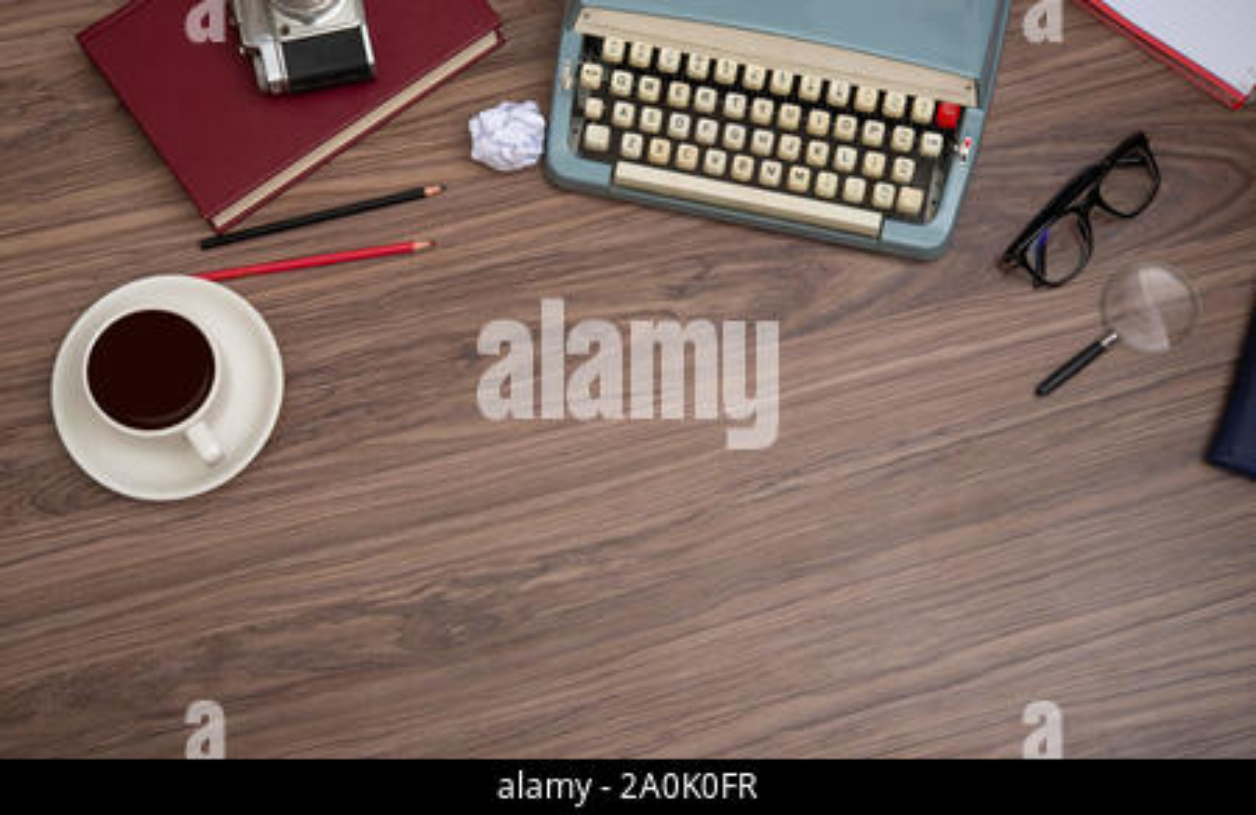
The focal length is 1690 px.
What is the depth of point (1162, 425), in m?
1.10
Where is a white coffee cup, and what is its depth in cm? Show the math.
Pixel: (185, 422)
Edge pixels: (101, 327), (224, 456)
Size in pixels = √((224 - 101)² + (456 - 327)²) = 178 px
True size ≈ 10.9 cm
Depth = focal length × true size / size in pixels = 1690 × 10.9 / 178 = 103.5 cm
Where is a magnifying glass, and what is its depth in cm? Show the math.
Pixel: (1140, 319)
Edge pixels: (1039, 389), (1190, 283)
Size in pixels = √((1190 - 1039)² + (389 - 283)²) = 184 px
True size ≈ 12.1 cm
Depth = focal length × true size / size in pixels = 1690 × 12.1 / 184 = 111.1 cm
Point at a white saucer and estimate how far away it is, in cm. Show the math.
Pixel: (224, 417)
Edge pixels: (79, 464), (266, 325)
Size in pixels = √((266 - 79)² + (464 - 325)²) = 233 px
True size ≈ 14.9 cm
Depth = focal length × true size / size in pixels = 1690 × 14.9 / 233 = 108.1 cm
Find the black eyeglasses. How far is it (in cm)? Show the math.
Pixel: (1075, 207)
Edge pixels: (1008, 269), (1151, 152)
Size in pixels = √((1151 - 1008)² + (269 - 152)²) = 185 px
True size ≈ 12.2 cm
Depth = focal length × true size / size in pixels = 1690 × 12.2 / 185 = 111.4 cm
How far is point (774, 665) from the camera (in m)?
1.09
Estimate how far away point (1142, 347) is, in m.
1.11
